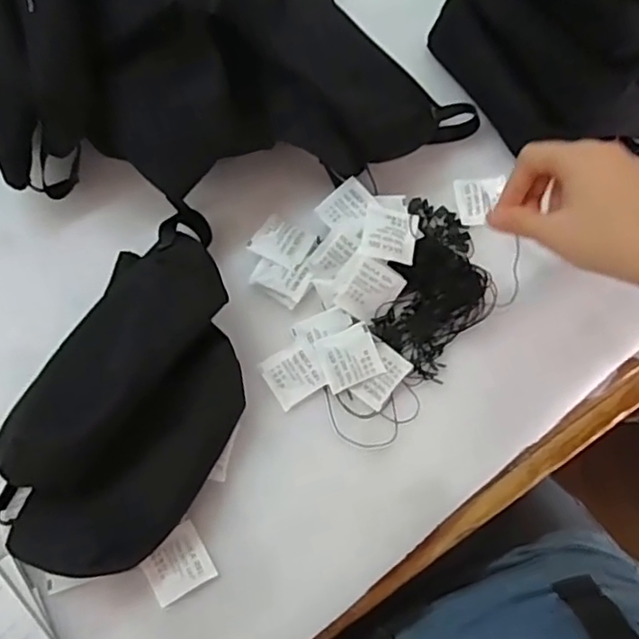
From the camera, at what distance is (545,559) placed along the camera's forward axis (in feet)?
1.461

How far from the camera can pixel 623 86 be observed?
0.410 meters

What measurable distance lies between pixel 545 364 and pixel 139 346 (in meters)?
0.286

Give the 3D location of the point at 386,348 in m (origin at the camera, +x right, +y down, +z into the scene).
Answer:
(0.048, 0.021, 0.432)

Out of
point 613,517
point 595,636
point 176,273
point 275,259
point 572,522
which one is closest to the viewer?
point 595,636

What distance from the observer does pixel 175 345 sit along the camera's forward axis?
387 mm

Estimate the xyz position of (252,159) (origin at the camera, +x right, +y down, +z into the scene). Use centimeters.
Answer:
(-5.4, -12.8, 48.3)

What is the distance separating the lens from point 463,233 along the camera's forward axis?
46.4 cm

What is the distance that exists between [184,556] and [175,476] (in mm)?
58

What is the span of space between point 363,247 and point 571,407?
18.9 cm

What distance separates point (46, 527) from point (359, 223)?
29.2 cm

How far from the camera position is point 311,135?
17.24 inches

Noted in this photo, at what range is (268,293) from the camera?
17.70 inches

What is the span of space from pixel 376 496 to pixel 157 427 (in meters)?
0.149

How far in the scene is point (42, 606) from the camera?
39.2cm

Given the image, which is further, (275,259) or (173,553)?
(275,259)

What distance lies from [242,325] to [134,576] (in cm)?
18.4

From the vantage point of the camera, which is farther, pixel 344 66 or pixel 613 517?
pixel 613 517

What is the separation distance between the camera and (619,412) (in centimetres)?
43.2

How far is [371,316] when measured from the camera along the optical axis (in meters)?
0.440

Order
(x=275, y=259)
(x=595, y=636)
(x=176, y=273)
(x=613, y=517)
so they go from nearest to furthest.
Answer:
(x=595, y=636), (x=176, y=273), (x=275, y=259), (x=613, y=517)

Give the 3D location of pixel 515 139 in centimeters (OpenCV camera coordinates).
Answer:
(15.1, -13.9, 46.5)

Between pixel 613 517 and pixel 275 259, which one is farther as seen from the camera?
pixel 613 517
